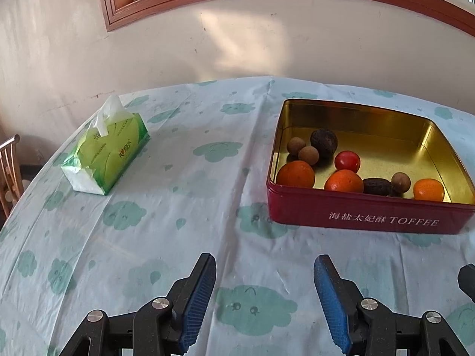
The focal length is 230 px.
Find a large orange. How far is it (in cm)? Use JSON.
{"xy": [294, 173], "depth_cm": 22.3}
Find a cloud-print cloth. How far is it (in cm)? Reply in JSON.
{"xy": [69, 253], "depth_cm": 20.8}
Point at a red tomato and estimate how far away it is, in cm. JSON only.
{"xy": [347, 160], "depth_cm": 25.1}
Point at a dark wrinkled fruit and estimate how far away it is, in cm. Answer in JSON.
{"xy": [323, 140], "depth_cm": 27.4}
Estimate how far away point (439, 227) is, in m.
0.194
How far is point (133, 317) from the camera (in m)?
0.070
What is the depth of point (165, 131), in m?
0.362
